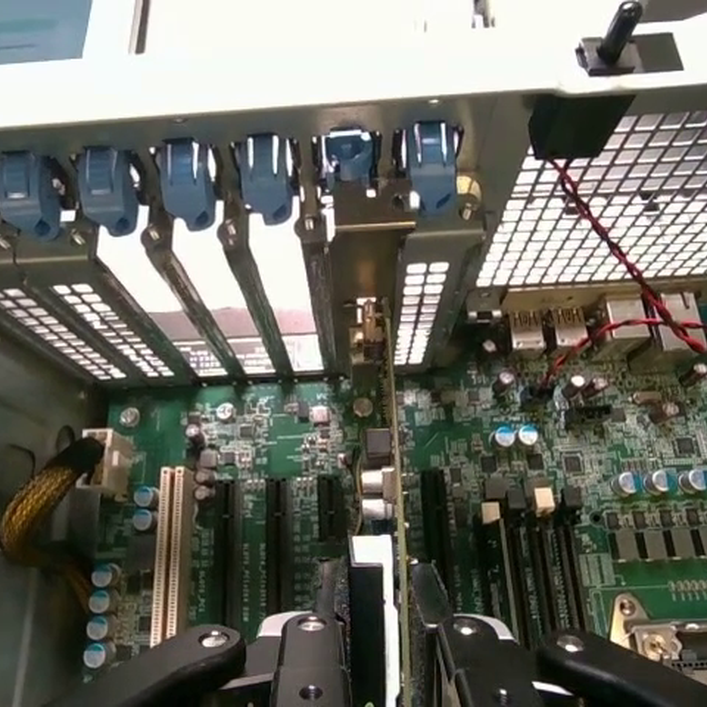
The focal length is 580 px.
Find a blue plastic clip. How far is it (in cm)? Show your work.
Pixel: (184, 177)
Edge pixels: (180, 138), (193, 230)
Size in pixels = √((193 − 180)² + (230 − 138)²) = 93 px
Physical size ≈ 2.2 cm
Depth = focal length × physical size / size in pixels = 580 × 2.2 / 93 = 13.7 cm
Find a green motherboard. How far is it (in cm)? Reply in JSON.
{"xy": [685, 441], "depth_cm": 23.2}
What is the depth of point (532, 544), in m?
0.219
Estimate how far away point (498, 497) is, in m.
0.225
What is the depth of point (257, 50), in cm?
11.5
